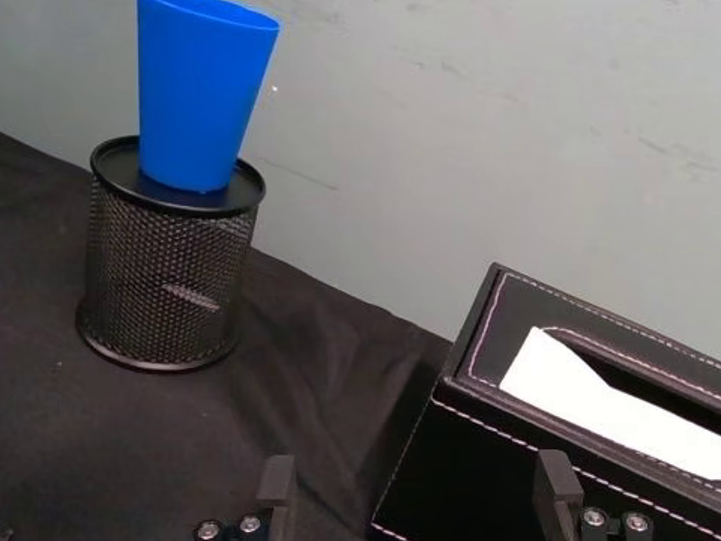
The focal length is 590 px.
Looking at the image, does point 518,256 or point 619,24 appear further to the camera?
point 518,256

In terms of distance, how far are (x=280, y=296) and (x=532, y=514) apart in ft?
0.76

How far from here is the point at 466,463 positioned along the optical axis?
0.22 meters

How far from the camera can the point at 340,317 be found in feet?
1.32

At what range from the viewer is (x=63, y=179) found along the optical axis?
17.64 inches

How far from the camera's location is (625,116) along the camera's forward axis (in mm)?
597

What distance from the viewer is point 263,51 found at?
0.26 meters

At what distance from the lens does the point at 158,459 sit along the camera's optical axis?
26.4 cm

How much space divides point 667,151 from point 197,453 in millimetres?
546

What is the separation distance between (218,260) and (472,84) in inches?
17.28

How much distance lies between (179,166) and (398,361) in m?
0.18

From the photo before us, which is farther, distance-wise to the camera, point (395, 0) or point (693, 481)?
point (395, 0)

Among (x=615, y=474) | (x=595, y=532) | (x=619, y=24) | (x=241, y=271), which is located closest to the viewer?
(x=595, y=532)

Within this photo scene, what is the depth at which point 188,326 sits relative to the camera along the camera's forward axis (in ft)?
0.99

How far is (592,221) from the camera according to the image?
2.123ft

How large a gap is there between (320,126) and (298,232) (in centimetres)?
14.2

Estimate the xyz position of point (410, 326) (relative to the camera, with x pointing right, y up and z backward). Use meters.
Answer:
(0.036, -0.040, -0.422)

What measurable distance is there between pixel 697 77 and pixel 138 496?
1.954ft

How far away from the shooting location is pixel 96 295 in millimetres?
299

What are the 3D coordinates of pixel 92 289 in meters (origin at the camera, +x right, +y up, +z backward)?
(-0.136, -0.010, -0.303)

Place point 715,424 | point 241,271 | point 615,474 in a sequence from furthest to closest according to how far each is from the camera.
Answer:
point 241,271 → point 715,424 → point 615,474

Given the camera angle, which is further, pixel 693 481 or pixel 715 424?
pixel 715 424

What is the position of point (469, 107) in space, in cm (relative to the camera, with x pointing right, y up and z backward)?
(11.9, 17.8, -64.4)
